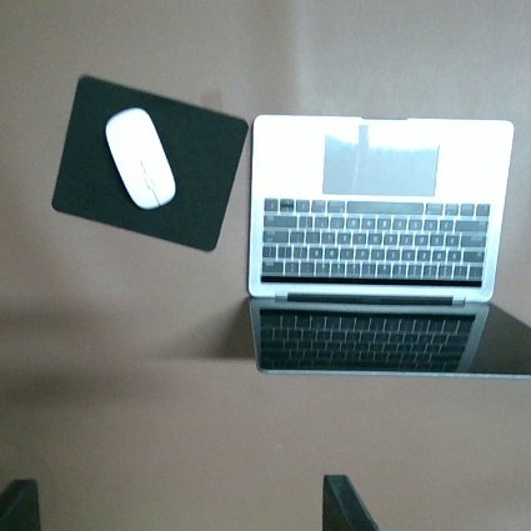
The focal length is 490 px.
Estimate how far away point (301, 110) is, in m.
0.56
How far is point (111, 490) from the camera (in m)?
0.66
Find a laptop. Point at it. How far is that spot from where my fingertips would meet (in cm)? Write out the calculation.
Where the fingertips would meet: at (183, 488), depth: about 16.4 cm
Laptop: at (375, 230), depth: about 58.1 cm
Ahead = object depth - fingertip depth = 58.1 - 16.4 = 41.7 cm
Right of the fingertips: about 20.5 cm
Down from the fingertips: about -15.2 cm
Total distance = sqrt(ahead^2 + right^2 + down^2) = sqrt(41.7^2 + 20.5^2 + (-15.2)^2) = 48.9 cm
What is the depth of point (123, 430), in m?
0.64
